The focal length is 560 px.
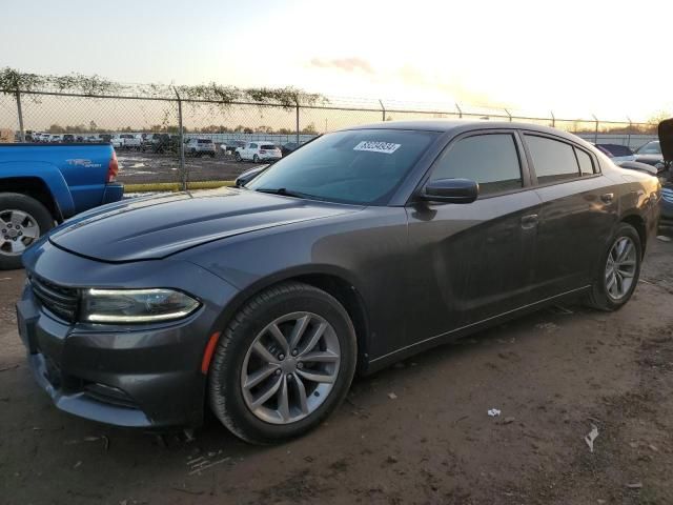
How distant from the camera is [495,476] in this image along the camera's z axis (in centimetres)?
251

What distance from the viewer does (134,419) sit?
7.64 feet

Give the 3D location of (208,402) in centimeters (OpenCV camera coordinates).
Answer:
(-57, 67, 248)

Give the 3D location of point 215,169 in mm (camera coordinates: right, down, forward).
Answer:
(-3987, -2709, 18281)

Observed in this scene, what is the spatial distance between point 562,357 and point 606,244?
1136mm

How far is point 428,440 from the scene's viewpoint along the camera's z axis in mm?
2793

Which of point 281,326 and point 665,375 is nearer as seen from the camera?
point 281,326

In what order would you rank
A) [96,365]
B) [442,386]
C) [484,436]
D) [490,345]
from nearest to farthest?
[96,365]
[484,436]
[442,386]
[490,345]

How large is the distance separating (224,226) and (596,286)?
3.24 metres

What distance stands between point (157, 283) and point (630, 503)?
2.19 meters

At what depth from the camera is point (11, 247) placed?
5898mm

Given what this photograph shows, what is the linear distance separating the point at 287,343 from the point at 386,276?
66cm

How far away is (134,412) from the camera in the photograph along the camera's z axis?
234cm

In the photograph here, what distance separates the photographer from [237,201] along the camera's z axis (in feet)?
10.8

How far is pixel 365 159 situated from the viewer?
3.56 meters

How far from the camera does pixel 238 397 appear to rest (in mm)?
2486

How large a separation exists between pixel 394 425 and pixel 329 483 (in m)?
0.60

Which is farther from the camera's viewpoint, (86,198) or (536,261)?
(86,198)

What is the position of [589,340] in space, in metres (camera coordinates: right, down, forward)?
(1.90, 0.66, 4.19)

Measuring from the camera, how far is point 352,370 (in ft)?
9.53

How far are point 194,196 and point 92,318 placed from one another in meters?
1.39

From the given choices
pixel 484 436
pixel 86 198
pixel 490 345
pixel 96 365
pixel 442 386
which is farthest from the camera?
pixel 86 198
